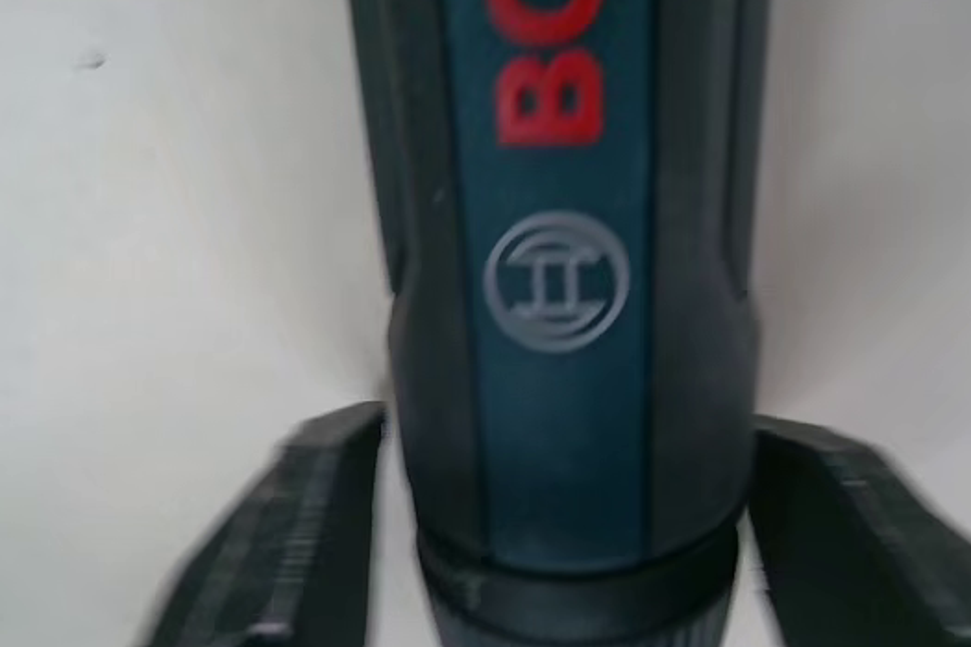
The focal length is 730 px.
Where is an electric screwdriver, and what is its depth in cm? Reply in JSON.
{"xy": [561, 58], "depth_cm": 5.6}
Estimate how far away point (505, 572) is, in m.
0.07
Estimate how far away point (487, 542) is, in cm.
7.3
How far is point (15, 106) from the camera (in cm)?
8.0
